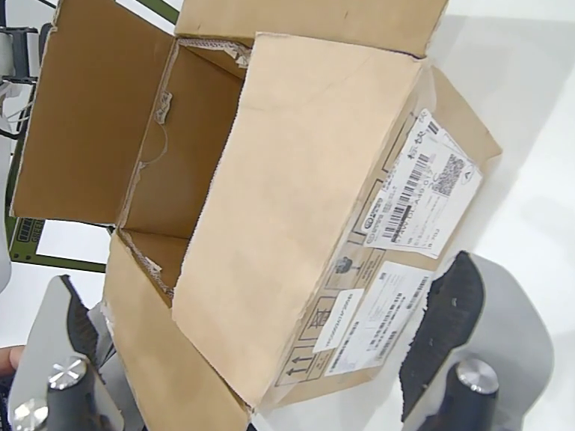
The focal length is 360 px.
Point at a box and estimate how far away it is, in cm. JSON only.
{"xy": [283, 164], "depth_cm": 23.3}
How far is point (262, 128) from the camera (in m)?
0.248
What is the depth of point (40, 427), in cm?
7.2
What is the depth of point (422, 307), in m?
0.326
